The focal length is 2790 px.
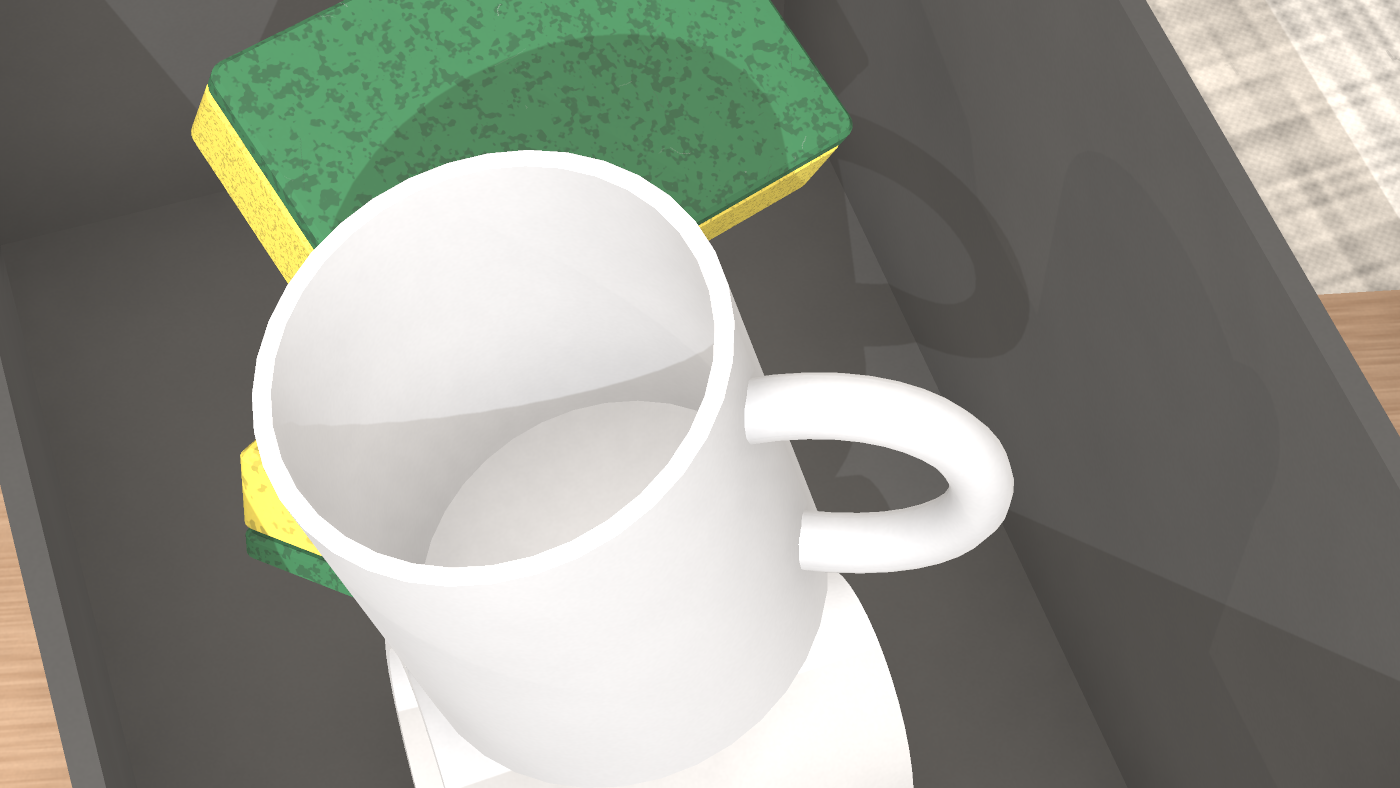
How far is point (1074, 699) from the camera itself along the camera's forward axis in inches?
22.89

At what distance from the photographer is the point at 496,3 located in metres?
0.53

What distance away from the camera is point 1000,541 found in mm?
603

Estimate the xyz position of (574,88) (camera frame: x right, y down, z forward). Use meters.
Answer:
(-0.024, -0.057, 0.525)

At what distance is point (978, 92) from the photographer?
1.799ft

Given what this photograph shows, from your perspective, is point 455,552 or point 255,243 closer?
point 455,552

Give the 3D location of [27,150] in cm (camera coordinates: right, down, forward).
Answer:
(-15.0, -5.4, 62.1)

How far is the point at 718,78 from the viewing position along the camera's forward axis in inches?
21.06

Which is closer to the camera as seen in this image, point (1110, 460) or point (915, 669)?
point (1110, 460)

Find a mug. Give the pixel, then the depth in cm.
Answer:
[540, 420], 49.7 cm

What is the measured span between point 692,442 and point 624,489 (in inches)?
3.47

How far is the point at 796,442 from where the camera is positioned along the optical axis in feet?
2.02

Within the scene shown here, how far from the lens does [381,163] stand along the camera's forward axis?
19.98 inches

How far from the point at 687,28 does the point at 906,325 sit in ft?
0.41

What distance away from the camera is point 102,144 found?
2.057 feet

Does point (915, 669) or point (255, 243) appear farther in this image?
point (255, 243)

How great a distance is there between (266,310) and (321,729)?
109 mm

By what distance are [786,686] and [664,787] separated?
0.04 m
